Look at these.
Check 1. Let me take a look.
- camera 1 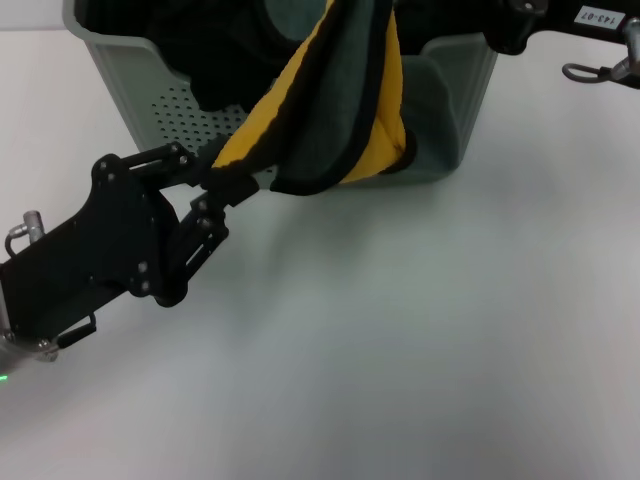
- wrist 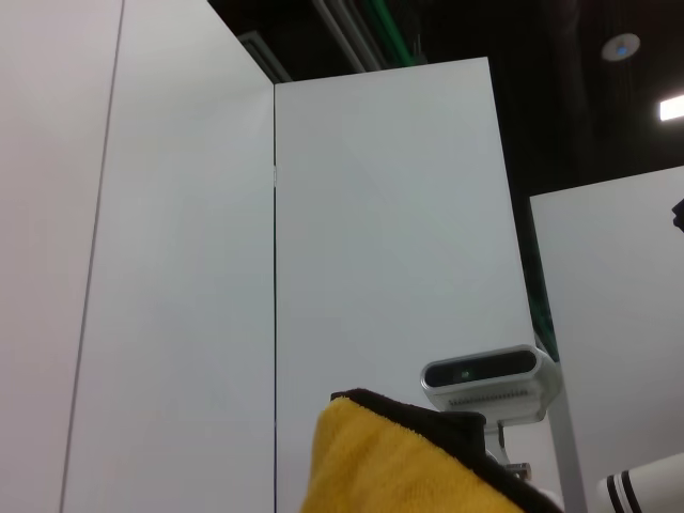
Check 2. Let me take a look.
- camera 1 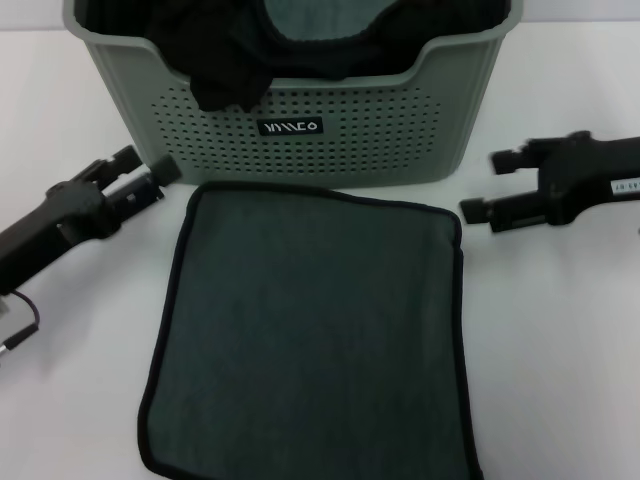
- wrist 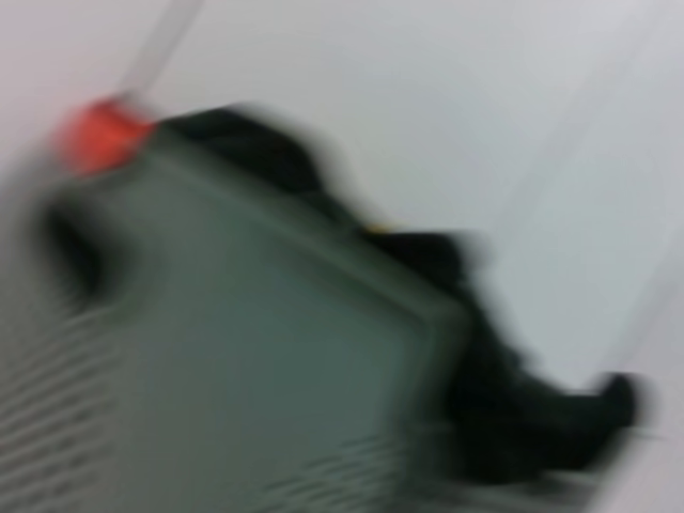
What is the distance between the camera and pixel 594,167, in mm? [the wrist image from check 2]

712

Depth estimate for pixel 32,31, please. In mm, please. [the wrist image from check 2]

494

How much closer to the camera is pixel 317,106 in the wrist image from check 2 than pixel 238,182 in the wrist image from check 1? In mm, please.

481

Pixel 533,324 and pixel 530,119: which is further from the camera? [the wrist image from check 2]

pixel 533,324

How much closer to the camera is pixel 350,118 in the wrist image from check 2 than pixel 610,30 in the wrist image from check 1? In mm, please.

3038

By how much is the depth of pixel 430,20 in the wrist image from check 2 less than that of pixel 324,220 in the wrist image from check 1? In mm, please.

563

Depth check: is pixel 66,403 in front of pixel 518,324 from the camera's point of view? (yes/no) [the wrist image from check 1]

yes

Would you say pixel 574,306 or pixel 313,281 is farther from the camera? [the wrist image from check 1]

pixel 574,306

